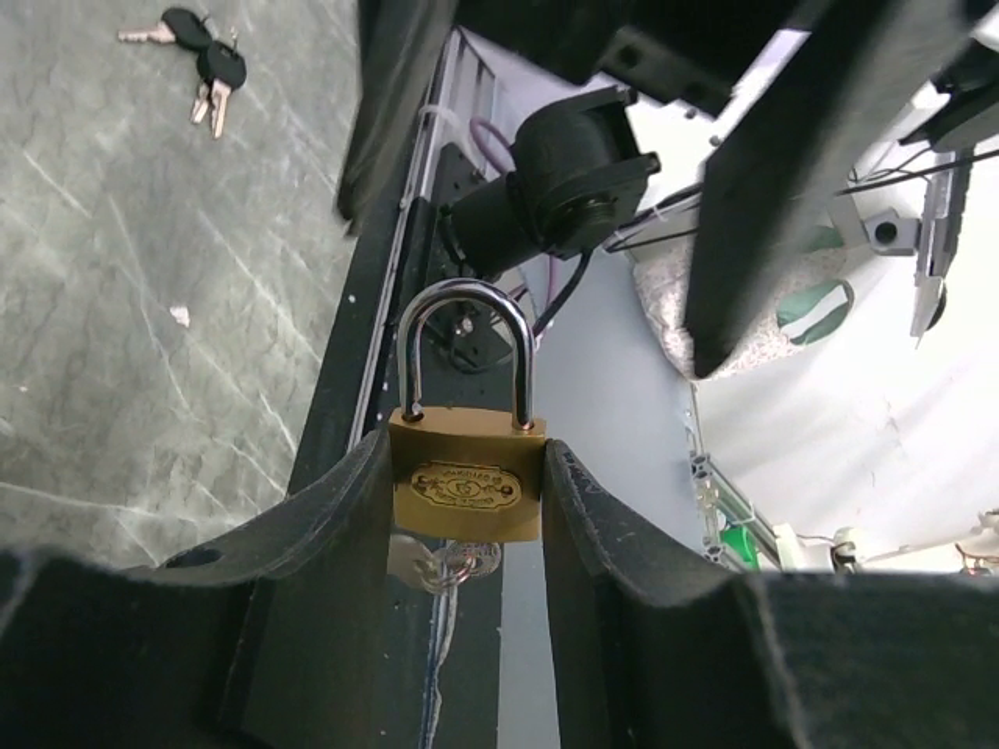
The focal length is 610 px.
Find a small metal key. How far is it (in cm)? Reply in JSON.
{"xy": [220, 63], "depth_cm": 31.4}
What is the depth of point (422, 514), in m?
0.149
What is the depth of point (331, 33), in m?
0.431
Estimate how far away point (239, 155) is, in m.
0.320
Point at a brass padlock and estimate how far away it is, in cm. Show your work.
Pixel: (465, 464)
Endpoints: (466, 280), (466, 540)
Size in pixels = 540 − 280 = 260 px
Real size ≈ 6.3 cm
Distance from the camera = focal length × real size ÷ size in pixels = 610 × 6.3 ÷ 260 = 14.8 cm
